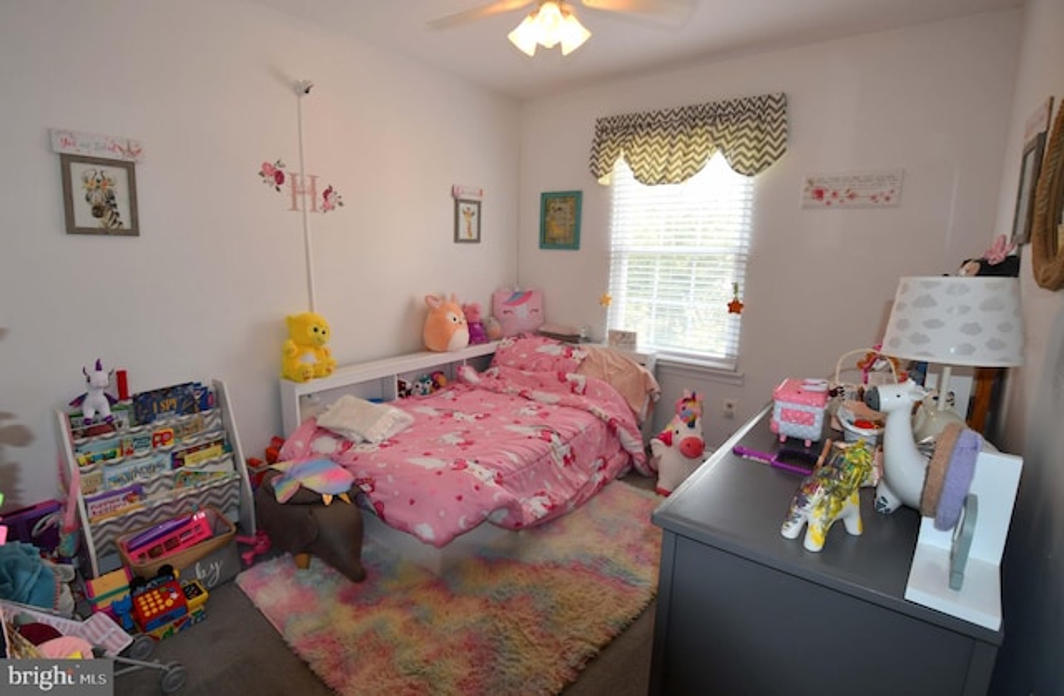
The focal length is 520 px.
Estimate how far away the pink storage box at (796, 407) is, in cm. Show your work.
Edge pixels: (808, 378), (808, 444)
True size ≈ 19.4 cm
Size in the image = 444 − 378 = 66 px
Depth = focal length × true size ÷ size in the image = 520 × 19.4 ÷ 66 = 152.8 cm
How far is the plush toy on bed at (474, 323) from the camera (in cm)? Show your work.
Edge pixels: (470, 303), (479, 344)
True size ≈ 29.6 cm
Size in the image = √((479 − 470)² + (344 − 303)²) = 42 px
Depth = focal length × true size ÷ size in the image = 520 × 29.6 ÷ 42 = 366.5 cm
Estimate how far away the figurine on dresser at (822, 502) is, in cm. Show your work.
Edge pixels: (864, 440), (808, 551)
True size ≈ 24.6 cm
Size in the image = √((864 − 808)² + (551 − 440)²) = 124 px
Depth = focal length × true size ÷ size in the image = 520 × 24.6 ÷ 124 = 103.2 cm
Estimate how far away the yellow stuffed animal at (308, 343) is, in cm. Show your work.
Edge pixels: (306, 311), (306, 381)
True size ≈ 35.6 cm
Size in the image = 381 − 311 = 70 px
Depth = focal length × true size ÷ size in the image = 520 × 35.6 ÷ 70 = 264.5 cm
